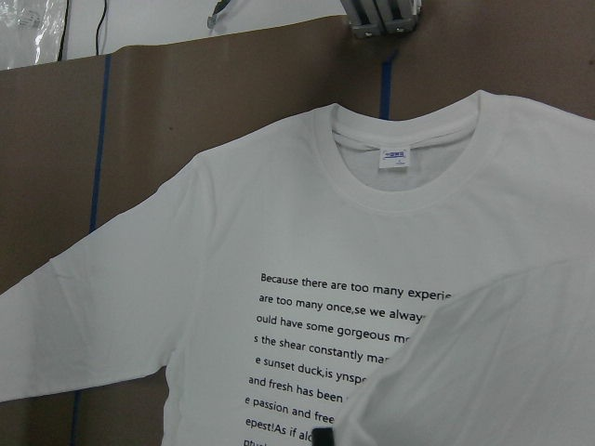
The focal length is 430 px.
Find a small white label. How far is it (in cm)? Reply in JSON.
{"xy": [393, 157], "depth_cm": 44.1}
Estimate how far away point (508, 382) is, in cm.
35.4
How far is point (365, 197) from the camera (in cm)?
45.1
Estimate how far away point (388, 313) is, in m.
0.427
